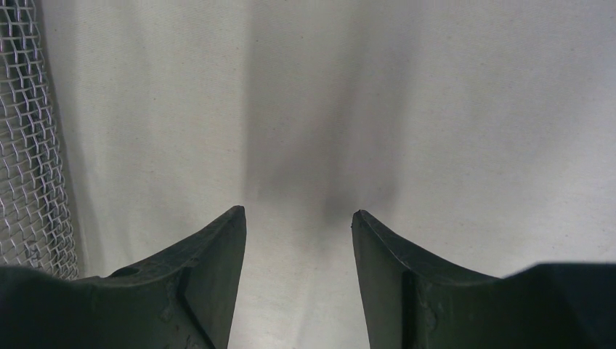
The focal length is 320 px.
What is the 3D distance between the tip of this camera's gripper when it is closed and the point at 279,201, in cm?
1.6

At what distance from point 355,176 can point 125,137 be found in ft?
0.374

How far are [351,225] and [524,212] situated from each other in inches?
3.28

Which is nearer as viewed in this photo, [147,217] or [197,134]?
[197,134]

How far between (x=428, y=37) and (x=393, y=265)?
0.092 m

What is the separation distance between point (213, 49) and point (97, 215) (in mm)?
116

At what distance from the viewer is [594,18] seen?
0.115m

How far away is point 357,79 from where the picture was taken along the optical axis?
0.132 metres

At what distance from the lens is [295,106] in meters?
0.139

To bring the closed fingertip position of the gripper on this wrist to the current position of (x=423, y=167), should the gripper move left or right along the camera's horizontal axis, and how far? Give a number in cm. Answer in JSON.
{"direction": "right", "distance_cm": 5.8}

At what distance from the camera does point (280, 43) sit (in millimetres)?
129

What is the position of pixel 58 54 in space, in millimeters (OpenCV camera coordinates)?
(-110, -56, 139)

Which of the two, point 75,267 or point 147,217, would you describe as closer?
point 147,217

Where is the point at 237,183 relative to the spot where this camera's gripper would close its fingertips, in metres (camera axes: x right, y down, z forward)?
(-0.030, -0.015, 0.008)

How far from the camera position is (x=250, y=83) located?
0.137 m

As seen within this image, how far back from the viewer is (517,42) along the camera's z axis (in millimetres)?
121

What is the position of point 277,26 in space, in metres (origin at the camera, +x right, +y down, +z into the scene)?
(-0.011, -0.061, 0.126)

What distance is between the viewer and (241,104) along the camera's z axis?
0.463ft

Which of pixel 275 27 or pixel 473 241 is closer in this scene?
pixel 275 27

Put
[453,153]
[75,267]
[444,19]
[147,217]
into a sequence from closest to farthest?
[444,19], [453,153], [147,217], [75,267]

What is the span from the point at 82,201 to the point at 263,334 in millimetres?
133

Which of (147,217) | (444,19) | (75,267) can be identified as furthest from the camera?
(75,267)

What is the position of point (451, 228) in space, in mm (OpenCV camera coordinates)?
(74, 25, 157)

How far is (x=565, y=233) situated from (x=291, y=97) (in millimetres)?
148

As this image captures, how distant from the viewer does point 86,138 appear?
156 mm

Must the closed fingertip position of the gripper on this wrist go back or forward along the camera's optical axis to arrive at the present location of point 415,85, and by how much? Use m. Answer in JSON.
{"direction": "back", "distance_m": 0.019}

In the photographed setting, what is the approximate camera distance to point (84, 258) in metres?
0.190
